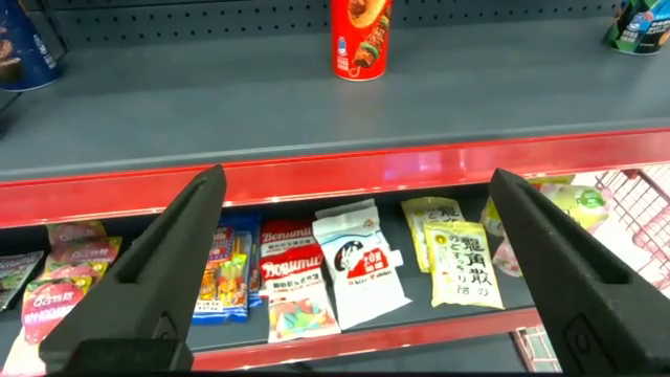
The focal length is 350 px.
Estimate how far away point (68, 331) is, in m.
0.066
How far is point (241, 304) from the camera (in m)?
0.626
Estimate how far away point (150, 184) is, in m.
0.308
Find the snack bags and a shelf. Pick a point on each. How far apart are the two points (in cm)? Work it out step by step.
Snack bags: pixel (351, 278), depth: about 65.6 cm
Shelf: pixel (313, 115), depth: about 35.9 cm
Difference across the image: about 24.7 cm
Depth difference = 65.6 - 35.9 = 29.7 cm
Total distance = sqrt(difference across the image^2 + depth difference^2) = sqrt(24.7^2 + 29.7^2) = 38.6 cm
